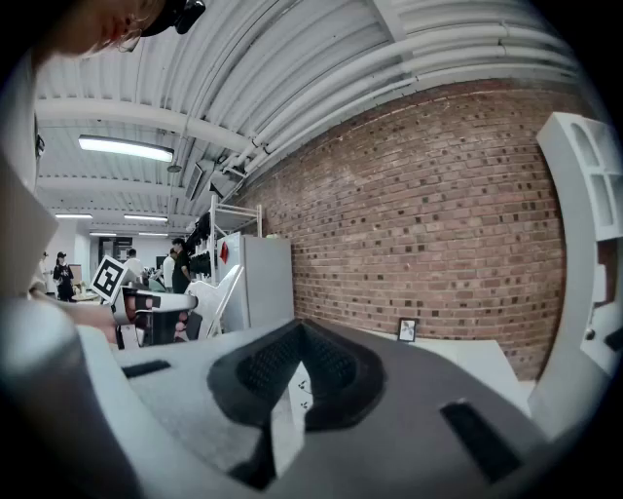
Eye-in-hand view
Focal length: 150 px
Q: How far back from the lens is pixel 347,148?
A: about 108.8 cm
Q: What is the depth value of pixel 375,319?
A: about 94.8 cm
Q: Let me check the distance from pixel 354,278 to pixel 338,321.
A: about 39.9 cm
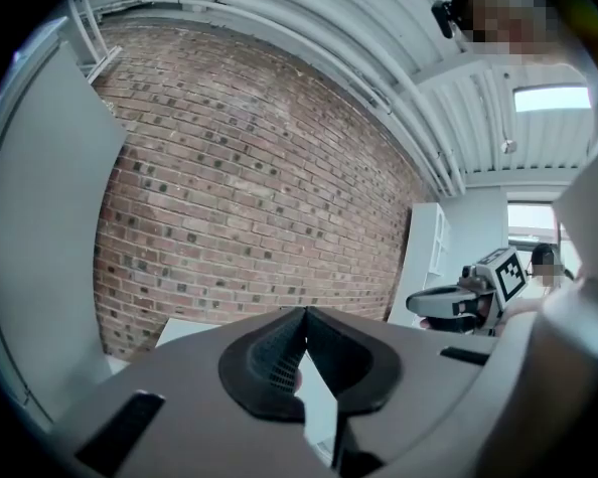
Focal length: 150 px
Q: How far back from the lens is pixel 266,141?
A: about 69.2 cm
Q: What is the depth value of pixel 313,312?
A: about 9.6 cm
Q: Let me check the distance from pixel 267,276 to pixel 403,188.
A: about 153.6 cm
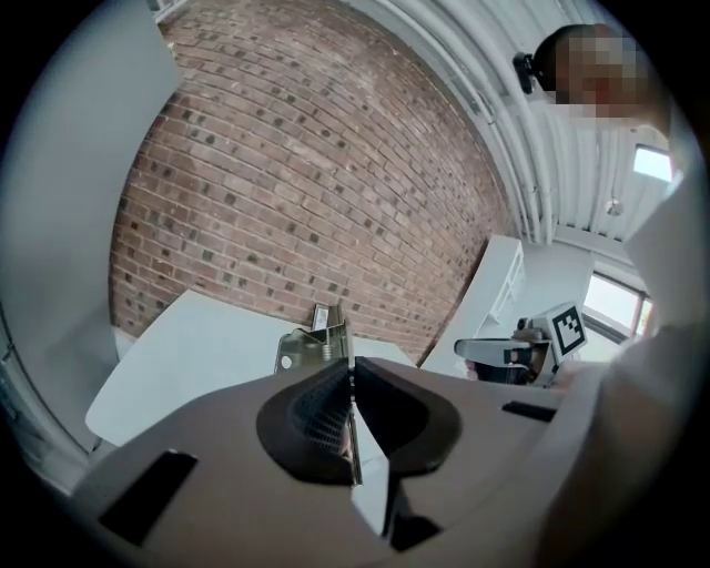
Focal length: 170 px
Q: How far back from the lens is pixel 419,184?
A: about 81.2 cm
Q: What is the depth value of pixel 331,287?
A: about 79.7 cm
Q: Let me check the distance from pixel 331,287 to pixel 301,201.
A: about 40.8 cm
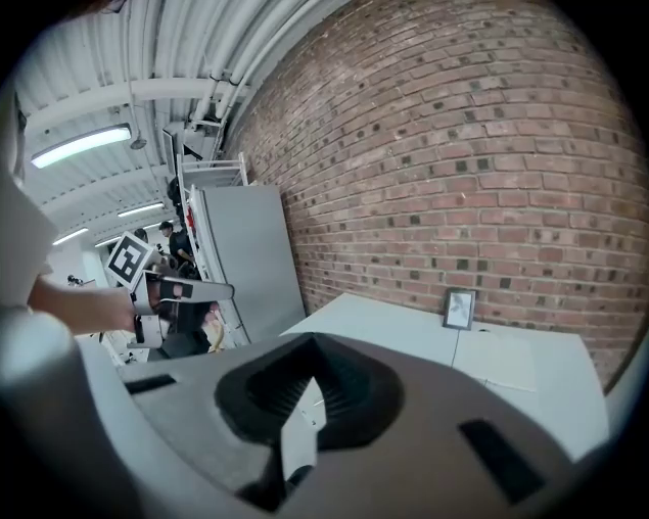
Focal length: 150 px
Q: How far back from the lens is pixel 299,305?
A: about 116.9 cm
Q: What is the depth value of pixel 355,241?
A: about 78.9 cm
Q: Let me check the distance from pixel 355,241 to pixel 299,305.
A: about 68.8 cm
